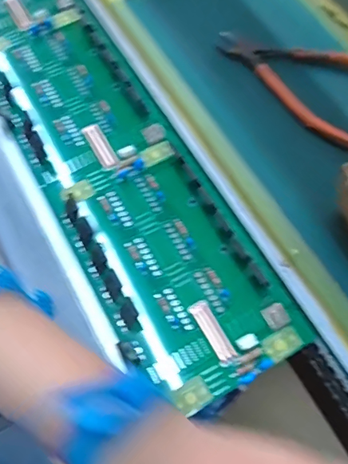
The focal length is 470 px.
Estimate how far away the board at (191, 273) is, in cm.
34.2
